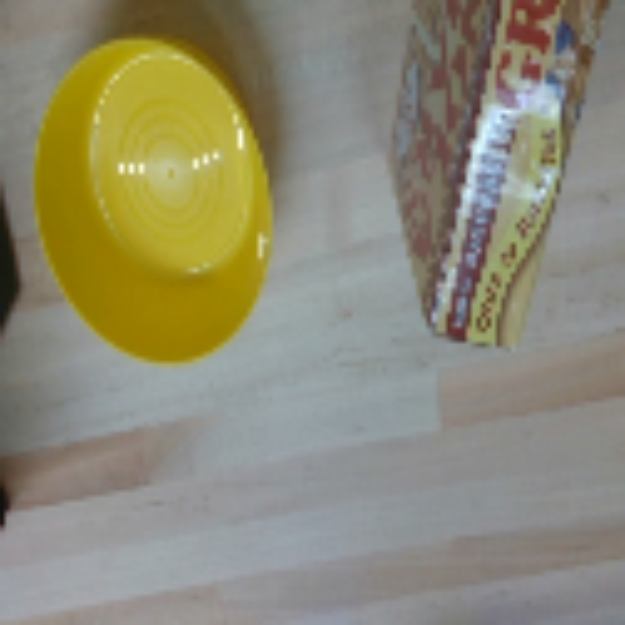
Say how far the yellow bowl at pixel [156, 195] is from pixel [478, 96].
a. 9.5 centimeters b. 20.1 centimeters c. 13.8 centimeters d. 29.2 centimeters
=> b. 20.1 centimeters
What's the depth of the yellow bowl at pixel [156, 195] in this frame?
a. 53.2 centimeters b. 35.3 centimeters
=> b. 35.3 centimeters
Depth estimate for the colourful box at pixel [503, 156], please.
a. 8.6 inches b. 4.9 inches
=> a. 8.6 inches
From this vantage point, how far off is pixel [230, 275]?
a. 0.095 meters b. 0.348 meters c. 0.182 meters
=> b. 0.348 meters
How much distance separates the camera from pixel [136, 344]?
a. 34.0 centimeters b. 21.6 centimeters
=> a. 34.0 centimeters
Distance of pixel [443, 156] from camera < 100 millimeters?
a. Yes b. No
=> b. No
